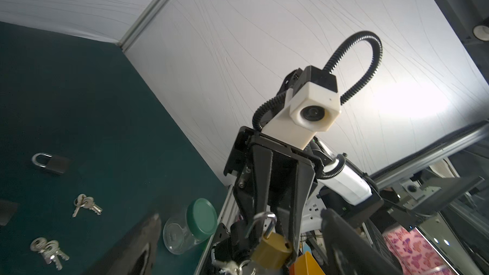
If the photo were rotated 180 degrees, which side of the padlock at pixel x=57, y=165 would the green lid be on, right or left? left
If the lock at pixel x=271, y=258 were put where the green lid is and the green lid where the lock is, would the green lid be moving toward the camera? yes
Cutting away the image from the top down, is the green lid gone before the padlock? no
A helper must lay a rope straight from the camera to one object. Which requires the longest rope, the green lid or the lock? the green lid
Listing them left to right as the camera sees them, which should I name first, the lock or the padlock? the padlock
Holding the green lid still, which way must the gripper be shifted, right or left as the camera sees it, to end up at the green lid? left
